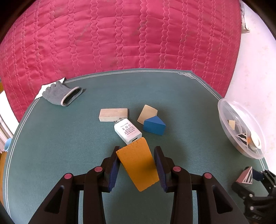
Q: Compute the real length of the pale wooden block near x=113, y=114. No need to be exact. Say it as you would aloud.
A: Six centimetres.
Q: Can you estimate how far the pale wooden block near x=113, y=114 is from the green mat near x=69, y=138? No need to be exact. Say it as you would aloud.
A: Eleven centimetres.
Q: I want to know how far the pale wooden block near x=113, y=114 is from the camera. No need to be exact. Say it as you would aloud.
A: Twenty-one centimetres.
